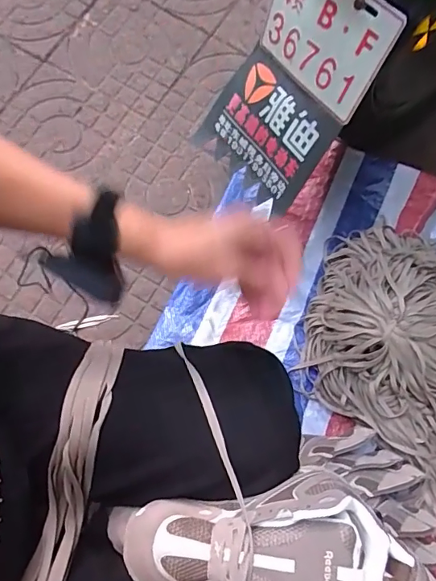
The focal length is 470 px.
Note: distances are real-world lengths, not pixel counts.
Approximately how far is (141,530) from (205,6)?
1.069 meters

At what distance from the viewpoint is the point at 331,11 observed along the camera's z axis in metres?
0.673

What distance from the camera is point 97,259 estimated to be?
38.7cm

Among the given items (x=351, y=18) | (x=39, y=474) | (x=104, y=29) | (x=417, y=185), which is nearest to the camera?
(x=39, y=474)

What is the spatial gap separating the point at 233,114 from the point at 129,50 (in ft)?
1.117

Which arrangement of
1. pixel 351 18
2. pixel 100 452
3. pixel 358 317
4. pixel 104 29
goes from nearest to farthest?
pixel 100 452
pixel 351 18
pixel 358 317
pixel 104 29

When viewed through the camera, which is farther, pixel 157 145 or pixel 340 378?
pixel 157 145

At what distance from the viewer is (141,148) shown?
0.967 metres

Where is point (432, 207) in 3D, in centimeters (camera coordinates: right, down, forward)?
(39.0, -14.6, 90.0)

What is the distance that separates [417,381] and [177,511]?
0.449 m

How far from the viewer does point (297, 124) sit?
0.752 m

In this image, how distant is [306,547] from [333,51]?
0.621m

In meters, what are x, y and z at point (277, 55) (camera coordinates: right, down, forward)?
(0.087, -0.348, 0.759)

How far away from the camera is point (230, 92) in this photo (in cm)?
83.8

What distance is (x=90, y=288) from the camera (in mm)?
409

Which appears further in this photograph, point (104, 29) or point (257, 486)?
point (104, 29)

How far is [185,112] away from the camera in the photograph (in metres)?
1.000

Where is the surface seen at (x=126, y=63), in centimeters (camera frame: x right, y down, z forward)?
(-18.7, -45.5, 101.7)

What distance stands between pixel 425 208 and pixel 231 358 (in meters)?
0.586

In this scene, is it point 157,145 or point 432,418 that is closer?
point 432,418

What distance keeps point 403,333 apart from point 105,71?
0.769 meters

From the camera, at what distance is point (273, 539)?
15.79 inches

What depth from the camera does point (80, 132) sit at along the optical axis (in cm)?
95.7
